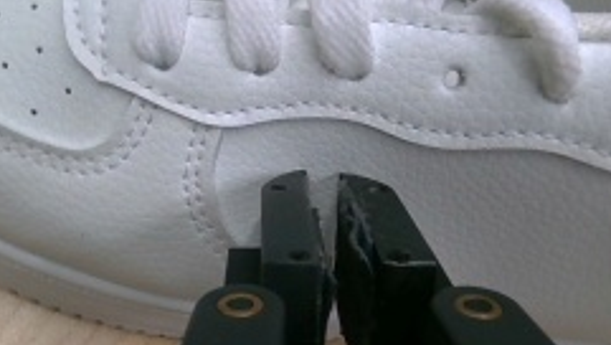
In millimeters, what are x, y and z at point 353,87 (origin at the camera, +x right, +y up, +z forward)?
(9, 15, 103)

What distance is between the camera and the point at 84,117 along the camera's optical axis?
101mm

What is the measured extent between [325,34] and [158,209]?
0.04 m

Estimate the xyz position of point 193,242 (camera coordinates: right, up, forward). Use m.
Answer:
(-0.022, -0.014, 0.108)

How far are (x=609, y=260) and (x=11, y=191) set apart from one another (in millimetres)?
127

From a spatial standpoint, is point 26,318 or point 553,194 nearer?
point 553,194

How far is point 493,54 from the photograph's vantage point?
3.99 inches

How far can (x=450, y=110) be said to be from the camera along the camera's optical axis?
104 millimetres

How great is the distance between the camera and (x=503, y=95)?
10.2 cm

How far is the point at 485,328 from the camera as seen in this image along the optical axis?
6.9cm

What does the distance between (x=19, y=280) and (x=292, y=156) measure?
0.248 feet

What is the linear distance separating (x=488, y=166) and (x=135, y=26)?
0.07 metres

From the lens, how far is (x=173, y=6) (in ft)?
0.32

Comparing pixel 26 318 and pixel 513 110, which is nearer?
pixel 513 110

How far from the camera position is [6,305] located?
0.425 feet

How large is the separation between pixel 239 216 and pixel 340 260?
2.2 cm

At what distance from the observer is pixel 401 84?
10.3 centimetres

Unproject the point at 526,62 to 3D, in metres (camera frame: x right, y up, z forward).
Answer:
(0.039, 0.019, 0.101)

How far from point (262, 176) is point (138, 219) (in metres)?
0.03

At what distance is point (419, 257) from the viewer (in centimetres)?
8.1
